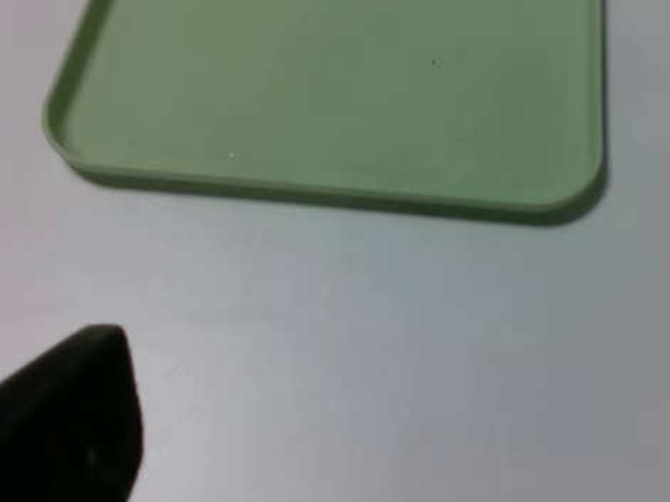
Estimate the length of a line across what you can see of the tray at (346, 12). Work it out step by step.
Actual size ~ 26.1 cm
Opposite edges: (83, 19), (602, 19)
Size in pixels = 602 - 83 = 519 px
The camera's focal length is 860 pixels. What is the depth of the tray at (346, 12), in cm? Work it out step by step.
Distance = focal length * actual size / size in pixels = 860 * 26.1 / 519 = 43.2 cm
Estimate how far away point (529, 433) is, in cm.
33.6
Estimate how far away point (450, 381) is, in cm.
34.5
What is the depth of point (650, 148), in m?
0.410
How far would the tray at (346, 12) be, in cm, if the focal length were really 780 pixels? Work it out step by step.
Distance = focal length * actual size / size in pixels = 780 * 26.1 / 519 = 39.2 cm
